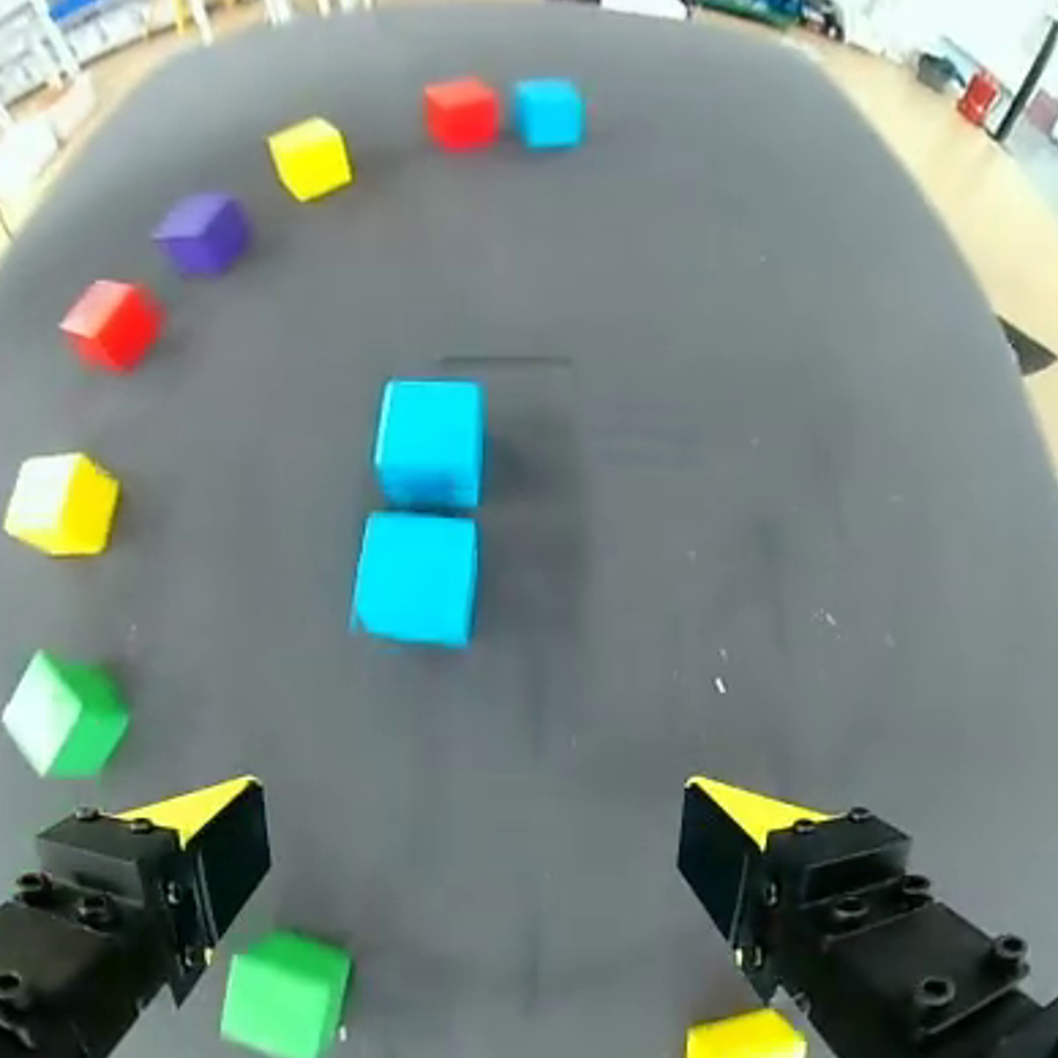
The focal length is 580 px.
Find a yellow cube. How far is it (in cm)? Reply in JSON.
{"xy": [61, 497], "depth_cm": 16.3}
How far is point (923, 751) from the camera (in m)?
0.17
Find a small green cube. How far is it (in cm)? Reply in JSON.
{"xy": [287, 980], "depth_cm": 12.2}
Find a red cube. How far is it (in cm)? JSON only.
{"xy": [110, 325], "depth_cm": 18.8}
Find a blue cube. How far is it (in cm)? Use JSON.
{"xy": [418, 557], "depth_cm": 15.4}
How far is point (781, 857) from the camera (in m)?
0.07
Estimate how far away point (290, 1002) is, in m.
0.12
